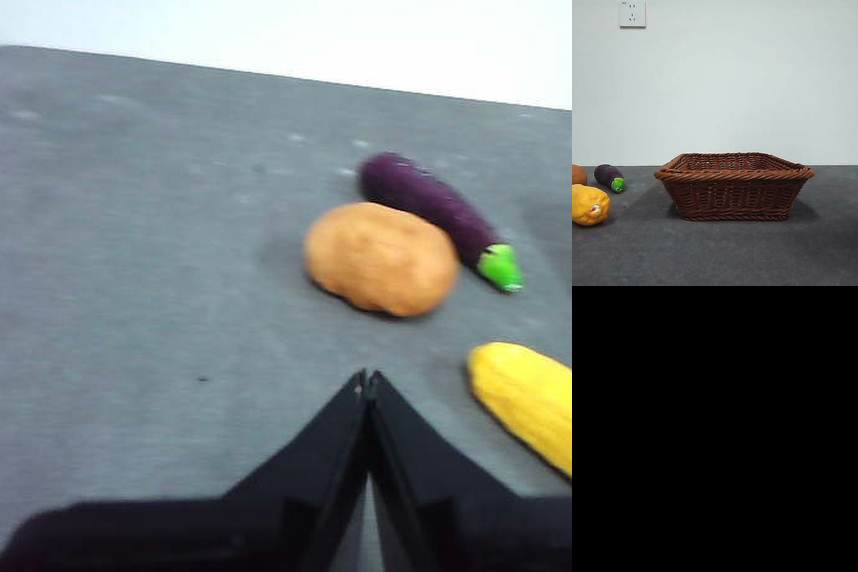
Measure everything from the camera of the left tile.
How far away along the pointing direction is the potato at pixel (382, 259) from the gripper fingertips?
17.3 centimeters

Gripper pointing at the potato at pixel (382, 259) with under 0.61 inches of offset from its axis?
no

